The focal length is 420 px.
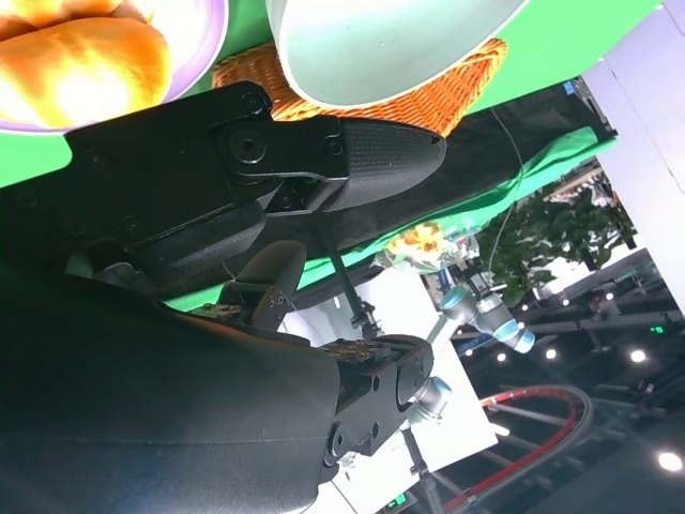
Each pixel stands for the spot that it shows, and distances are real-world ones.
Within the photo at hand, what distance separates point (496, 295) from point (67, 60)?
1.192 metres

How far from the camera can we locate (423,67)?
33.7 centimetres

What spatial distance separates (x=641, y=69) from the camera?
2112mm

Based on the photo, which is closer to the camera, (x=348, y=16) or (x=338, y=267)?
(x=348, y=16)

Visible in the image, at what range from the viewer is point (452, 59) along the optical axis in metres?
0.332

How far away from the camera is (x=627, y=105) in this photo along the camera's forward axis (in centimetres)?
223.3

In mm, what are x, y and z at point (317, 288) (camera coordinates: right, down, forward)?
(-98, 103, 1330)

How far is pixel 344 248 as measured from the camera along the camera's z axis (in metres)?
0.976

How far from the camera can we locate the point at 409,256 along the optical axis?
3.555 ft

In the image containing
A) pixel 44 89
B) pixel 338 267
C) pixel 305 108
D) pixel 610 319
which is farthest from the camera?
pixel 610 319

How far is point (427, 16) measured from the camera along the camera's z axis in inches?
13.41

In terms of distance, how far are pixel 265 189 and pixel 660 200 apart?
276.6cm

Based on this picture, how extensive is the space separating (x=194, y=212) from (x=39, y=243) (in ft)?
0.077

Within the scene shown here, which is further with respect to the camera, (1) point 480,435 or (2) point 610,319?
(2) point 610,319

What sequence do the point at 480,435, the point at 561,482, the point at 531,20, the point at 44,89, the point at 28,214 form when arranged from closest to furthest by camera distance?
the point at 28,214 < the point at 44,89 < the point at 531,20 < the point at 480,435 < the point at 561,482

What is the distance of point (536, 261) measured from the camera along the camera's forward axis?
169.08 inches

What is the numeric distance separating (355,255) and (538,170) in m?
0.534

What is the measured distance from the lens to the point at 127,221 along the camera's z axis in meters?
0.069

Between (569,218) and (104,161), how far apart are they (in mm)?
4713

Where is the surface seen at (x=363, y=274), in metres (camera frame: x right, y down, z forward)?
(0.047, 0.057, 1.273)

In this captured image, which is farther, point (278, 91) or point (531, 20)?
point (531, 20)

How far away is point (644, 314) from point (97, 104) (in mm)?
6156

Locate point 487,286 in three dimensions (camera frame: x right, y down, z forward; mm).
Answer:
(414, 90, 1233)
